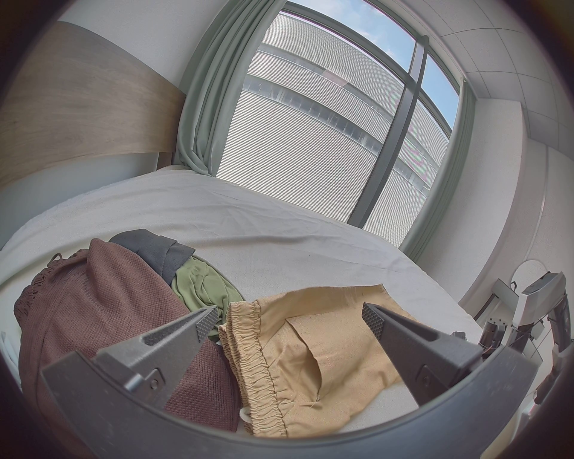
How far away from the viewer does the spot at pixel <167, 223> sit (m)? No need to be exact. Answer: 0.33 m
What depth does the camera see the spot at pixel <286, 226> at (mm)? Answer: 643 mm
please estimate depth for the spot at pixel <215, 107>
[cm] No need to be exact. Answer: 74 cm
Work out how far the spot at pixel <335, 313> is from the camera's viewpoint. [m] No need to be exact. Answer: 0.25 m
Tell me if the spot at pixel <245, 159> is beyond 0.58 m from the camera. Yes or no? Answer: yes
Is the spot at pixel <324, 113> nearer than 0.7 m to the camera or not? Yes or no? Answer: no
